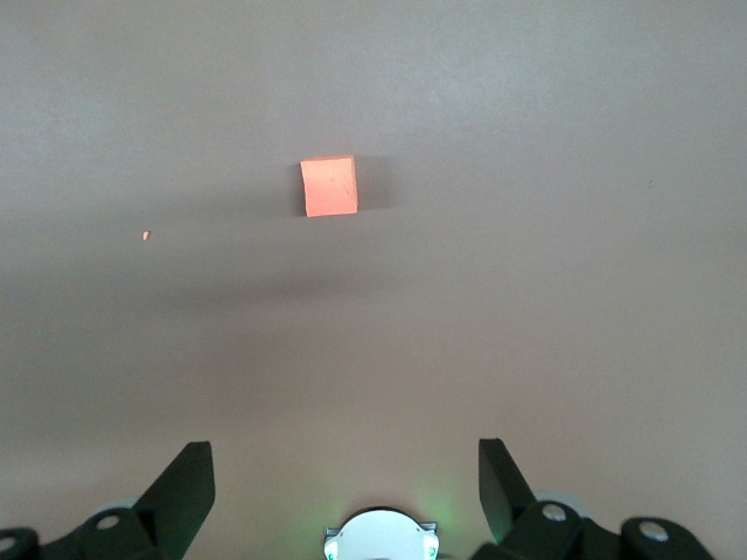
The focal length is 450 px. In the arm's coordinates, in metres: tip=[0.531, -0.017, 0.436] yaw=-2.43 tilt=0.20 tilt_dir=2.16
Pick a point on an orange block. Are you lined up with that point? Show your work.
Orange block: pixel (328, 188)
Spot straight below the gripper: (372, 223)
Error right in the picture ≈ -0.047 m
Error up in the picture ≈ 0.053 m
Picture right, in the arm's axes = (cos(yaw), sin(yaw)) = (cos(-2.43), sin(-2.43)) = (-0.757, -0.653)
Picture up, in the arm's axes = (-sin(yaw), cos(yaw)) = (0.653, -0.757)
Move = error right × picture right + error up × picture up = -0.047 × (-0.757, -0.653) + 0.053 × (0.653, -0.757) = (0.070, -0.009) m
New position = tip + move = (0.531, -0.017) + (0.070, -0.009) = (0.601, -0.026) m
Length of the move = √(0.070² + (-0.009)²) = 0.071 m
Lined up (within 0.02 m)? 0.071 ≥ 0.02, so no
